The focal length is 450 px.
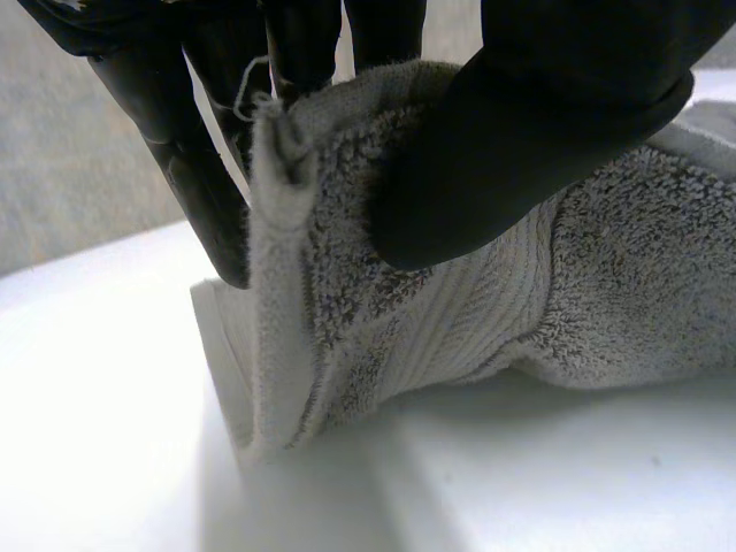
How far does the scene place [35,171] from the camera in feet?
1.897

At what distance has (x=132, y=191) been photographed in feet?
2.047

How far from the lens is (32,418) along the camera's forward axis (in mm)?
331

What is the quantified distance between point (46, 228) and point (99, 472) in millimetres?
474

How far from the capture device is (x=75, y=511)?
247 mm

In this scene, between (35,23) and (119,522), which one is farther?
(35,23)

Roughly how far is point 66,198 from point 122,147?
4.04 inches

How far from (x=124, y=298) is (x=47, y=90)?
0.296 meters

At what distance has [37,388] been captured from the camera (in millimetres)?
365

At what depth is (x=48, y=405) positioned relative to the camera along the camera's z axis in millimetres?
341

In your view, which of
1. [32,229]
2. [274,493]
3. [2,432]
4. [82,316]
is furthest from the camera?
[32,229]

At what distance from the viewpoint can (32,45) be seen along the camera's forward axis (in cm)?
52.9

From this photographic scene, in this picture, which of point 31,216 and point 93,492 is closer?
point 93,492

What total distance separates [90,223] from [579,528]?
2.208ft

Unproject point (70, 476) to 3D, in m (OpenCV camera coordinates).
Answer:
(-0.181, 0.120, 0.271)

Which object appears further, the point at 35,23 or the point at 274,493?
the point at 35,23

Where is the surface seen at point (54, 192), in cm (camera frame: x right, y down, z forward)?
(-41.8, -11.6, 59.4)

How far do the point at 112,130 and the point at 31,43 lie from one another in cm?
11.9

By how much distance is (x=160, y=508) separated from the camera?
237 mm

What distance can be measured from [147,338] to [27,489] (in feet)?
0.484

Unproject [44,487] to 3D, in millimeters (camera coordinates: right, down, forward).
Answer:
(-195, 124, 268)

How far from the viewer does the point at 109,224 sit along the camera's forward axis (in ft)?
2.072

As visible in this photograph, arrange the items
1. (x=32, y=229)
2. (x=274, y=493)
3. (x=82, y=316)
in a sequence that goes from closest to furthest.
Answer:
(x=274, y=493) < (x=82, y=316) < (x=32, y=229)
